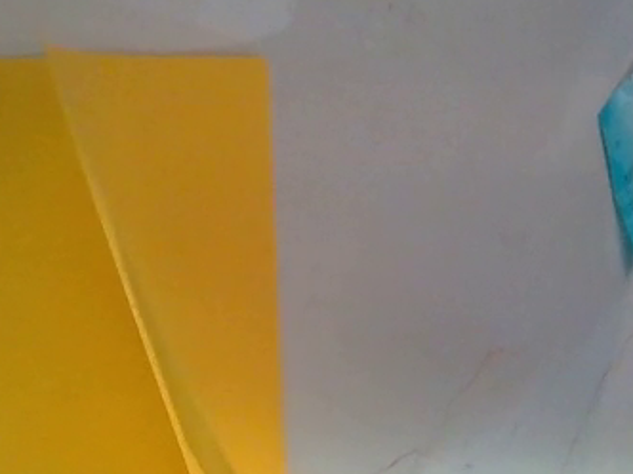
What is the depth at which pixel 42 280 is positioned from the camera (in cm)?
13.3

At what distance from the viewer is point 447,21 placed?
22.1cm

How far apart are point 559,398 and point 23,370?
0.247m

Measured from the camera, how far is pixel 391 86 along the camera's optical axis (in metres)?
0.204

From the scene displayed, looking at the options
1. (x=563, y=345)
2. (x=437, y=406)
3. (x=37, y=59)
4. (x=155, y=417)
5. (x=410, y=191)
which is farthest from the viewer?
(x=563, y=345)

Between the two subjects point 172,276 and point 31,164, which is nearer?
point 31,164

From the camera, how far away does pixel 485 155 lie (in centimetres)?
24.6

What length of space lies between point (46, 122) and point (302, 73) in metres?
0.066

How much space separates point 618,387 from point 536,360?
10.7cm

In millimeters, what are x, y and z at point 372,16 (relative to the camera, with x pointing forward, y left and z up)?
(195, -14, 56)

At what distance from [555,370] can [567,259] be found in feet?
0.153

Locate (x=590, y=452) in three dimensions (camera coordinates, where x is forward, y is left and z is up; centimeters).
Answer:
(35.5, -13.2, -10.4)

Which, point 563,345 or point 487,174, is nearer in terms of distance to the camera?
point 487,174

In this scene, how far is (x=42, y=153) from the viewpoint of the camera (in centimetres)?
13.1

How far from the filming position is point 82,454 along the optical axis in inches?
5.59

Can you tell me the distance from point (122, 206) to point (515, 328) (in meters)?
0.178

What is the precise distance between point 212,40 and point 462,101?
100 mm

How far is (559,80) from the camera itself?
0.919 ft

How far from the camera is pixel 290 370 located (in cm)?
18.6

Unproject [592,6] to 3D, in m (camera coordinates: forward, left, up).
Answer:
(0.293, -0.105, 0.087)

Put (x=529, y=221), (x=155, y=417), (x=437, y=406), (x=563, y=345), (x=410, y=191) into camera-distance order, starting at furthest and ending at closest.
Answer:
(x=563, y=345) → (x=529, y=221) → (x=437, y=406) → (x=410, y=191) → (x=155, y=417)

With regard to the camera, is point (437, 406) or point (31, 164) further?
point (437, 406)

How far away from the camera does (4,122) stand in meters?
0.126
